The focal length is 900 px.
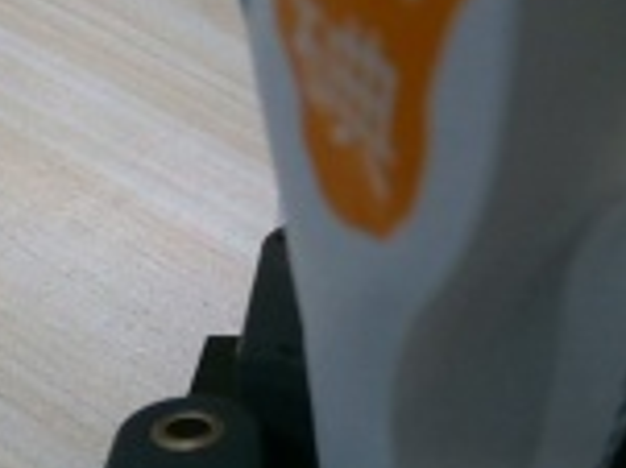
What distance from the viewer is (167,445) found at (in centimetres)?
7.0

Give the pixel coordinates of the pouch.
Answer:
(511, 188)

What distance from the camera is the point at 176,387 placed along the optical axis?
15.0cm

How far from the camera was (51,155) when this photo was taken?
17.8cm

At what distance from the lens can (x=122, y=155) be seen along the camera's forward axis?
0.178 metres

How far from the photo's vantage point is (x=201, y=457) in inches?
2.70

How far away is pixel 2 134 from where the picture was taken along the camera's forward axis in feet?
0.593

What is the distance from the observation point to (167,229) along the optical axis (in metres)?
0.168

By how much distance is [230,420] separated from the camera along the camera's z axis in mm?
73
